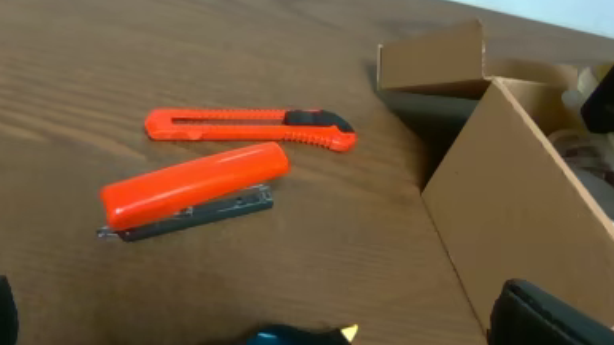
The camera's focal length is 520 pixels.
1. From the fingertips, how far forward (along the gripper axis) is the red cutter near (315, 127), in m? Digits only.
0.254
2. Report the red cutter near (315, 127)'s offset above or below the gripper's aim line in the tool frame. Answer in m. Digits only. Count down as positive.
0.090
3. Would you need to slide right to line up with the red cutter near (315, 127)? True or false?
true
